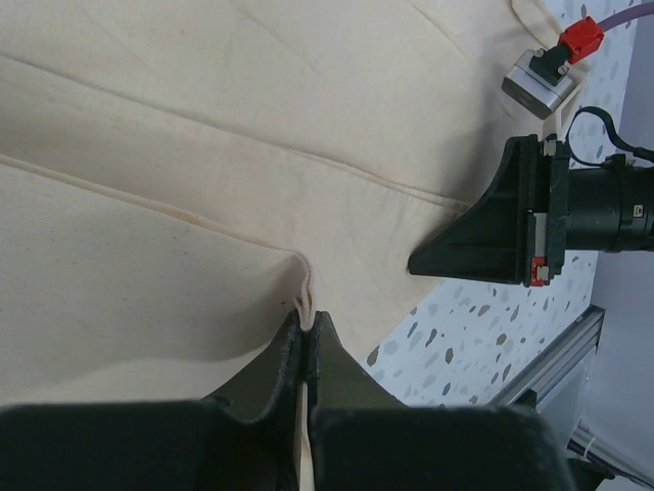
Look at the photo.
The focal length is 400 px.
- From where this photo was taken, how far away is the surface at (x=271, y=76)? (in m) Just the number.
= 0.21
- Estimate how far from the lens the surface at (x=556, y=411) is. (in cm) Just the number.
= 66
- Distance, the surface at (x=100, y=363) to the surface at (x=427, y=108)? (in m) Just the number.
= 0.25
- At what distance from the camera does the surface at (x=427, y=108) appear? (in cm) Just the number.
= 28
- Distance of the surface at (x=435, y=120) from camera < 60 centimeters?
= Yes.
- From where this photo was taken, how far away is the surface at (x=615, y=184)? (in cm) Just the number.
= 25
